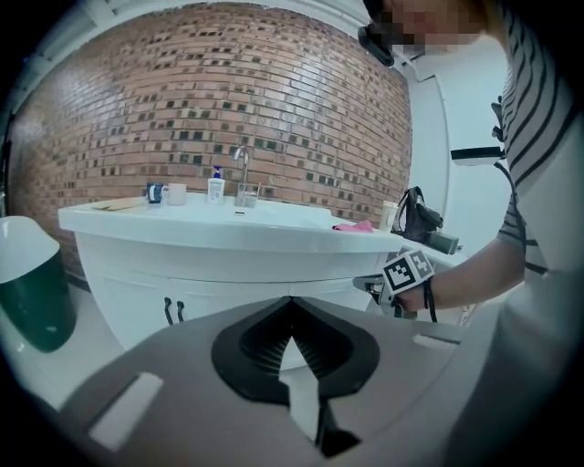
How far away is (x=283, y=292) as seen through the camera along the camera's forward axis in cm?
32.8

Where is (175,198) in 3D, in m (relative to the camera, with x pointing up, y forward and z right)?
(0.148, 0.490, -0.513)

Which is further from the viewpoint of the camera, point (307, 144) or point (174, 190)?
point (307, 144)

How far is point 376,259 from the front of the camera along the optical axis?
398 millimetres

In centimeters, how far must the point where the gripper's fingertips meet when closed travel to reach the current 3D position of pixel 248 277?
21.1

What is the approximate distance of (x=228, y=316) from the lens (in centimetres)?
7.0

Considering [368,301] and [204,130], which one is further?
[204,130]

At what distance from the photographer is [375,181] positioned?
912 mm

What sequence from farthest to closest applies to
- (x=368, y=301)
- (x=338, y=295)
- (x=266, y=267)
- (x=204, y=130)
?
(x=204, y=130), (x=368, y=301), (x=338, y=295), (x=266, y=267)

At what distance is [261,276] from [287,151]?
65.9 centimetres

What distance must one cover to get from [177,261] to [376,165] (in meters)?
1.215

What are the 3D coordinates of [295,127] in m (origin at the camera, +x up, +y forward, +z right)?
(0.578, 0.651, 0.015)

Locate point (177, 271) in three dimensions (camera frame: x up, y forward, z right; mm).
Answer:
(-83, 235, -242)

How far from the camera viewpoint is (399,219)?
86.0 centimetres

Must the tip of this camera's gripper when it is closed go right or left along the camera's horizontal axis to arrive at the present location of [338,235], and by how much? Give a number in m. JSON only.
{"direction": "right", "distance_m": 0.090}

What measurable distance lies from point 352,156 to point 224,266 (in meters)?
0.955

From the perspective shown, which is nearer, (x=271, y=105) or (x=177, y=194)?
(x=177, y=194)

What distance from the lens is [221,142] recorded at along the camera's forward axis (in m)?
0.568

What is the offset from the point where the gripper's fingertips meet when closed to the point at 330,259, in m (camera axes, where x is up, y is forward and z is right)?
(-0.016, 0.225, 0.088)

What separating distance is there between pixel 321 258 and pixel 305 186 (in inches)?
21.50

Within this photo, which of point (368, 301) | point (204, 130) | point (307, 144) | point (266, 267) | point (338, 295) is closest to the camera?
point (266, 267)

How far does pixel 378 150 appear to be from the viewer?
33.56 inches

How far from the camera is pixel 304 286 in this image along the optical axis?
34.1cm

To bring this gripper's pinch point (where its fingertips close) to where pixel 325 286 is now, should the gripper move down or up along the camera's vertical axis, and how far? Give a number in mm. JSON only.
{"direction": "down", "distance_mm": 100}

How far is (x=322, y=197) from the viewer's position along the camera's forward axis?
32.16 inches

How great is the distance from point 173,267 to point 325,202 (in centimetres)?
79.5

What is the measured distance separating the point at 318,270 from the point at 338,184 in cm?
67.1
